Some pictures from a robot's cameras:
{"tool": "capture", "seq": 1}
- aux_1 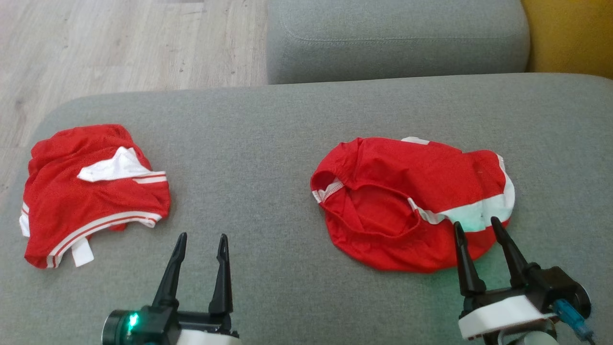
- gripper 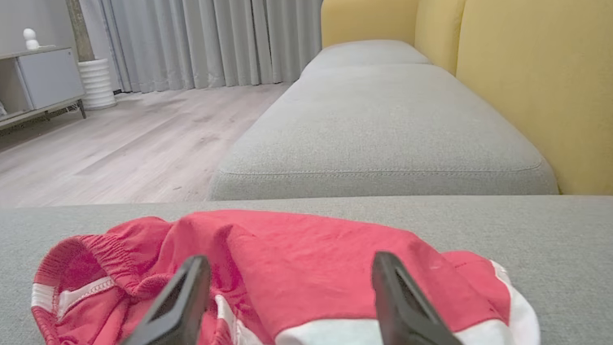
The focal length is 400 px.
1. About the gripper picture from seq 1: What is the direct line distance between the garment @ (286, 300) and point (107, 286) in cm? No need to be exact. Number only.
14
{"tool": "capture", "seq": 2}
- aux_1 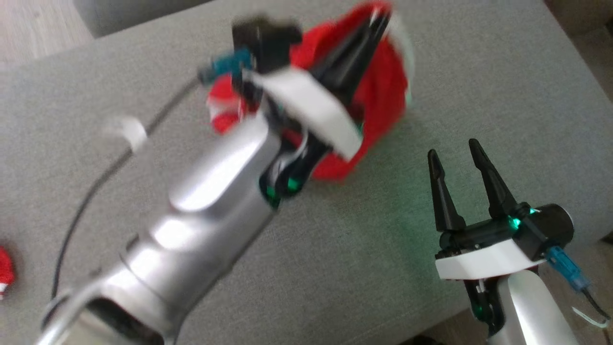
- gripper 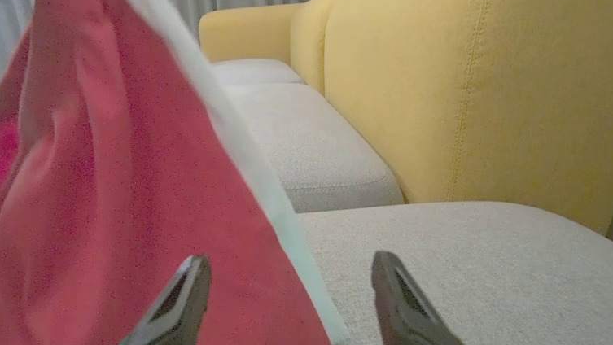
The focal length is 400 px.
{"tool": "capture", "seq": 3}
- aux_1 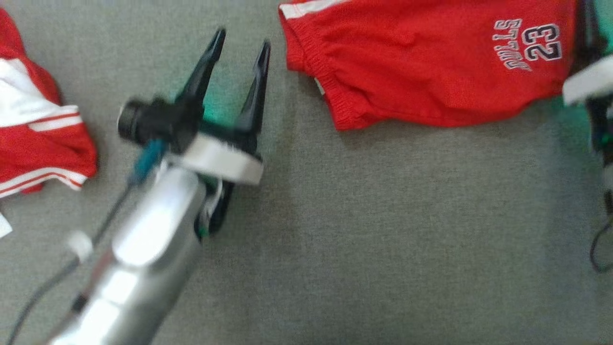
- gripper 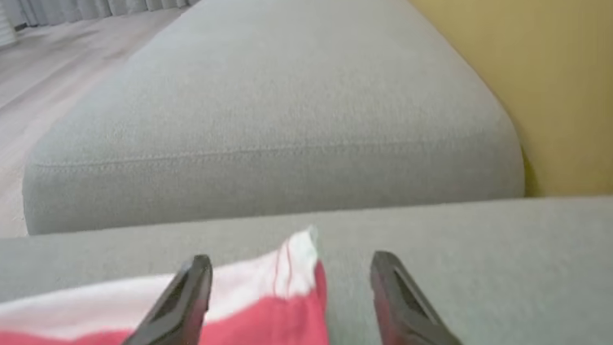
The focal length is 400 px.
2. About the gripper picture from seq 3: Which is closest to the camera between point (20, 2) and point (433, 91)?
point (433, 91)
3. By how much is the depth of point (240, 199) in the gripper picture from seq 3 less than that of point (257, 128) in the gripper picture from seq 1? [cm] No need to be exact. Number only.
45
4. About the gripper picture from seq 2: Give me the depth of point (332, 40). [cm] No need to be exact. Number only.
144
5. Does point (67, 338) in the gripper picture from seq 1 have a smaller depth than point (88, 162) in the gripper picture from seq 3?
Yes.
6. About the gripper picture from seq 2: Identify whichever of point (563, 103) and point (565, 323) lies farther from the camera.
point (563, 103)
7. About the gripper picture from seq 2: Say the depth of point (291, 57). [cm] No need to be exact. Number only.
264
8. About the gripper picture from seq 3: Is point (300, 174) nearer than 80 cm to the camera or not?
Yes.
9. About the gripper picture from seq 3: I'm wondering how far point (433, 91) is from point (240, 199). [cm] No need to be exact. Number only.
24
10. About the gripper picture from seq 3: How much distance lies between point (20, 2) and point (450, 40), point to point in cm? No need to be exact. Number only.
376
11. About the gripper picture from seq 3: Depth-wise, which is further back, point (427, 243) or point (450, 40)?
point (450, 40)
